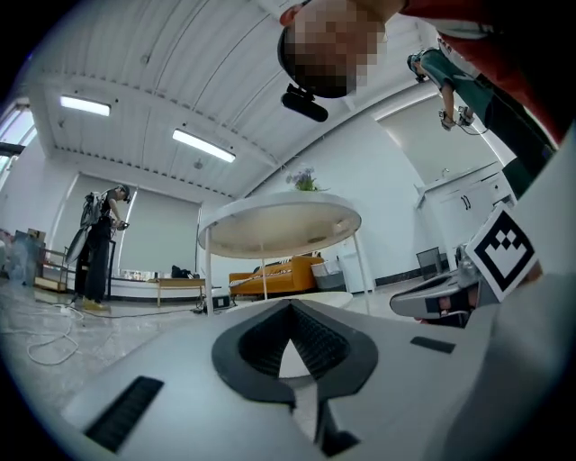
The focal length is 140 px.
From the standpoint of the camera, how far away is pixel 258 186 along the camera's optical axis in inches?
136.83

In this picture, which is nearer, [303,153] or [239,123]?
[239,123]

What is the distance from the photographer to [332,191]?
208.0 cm

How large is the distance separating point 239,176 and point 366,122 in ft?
9.802

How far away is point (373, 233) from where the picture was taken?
159.9 centimetres

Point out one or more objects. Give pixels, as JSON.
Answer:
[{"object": "table", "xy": [279, 225]}]

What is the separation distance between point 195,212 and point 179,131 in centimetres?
207.3

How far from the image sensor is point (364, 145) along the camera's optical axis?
1816 mm

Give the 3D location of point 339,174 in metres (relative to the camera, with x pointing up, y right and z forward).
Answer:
(0.941, 0.825, 2.039)

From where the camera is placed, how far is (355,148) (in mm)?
1911

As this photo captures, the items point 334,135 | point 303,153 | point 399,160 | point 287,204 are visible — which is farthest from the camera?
point 303,153

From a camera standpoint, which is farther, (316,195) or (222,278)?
(222,278)

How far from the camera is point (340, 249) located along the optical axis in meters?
1.547

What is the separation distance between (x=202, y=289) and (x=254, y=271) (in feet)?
3.790

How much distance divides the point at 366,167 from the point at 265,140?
1.968 m

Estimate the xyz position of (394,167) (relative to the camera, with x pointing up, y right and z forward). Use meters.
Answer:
(0.884, 1.455, 1.495)

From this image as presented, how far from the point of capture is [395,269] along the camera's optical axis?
135.6 cm

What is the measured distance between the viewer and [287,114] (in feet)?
6.498
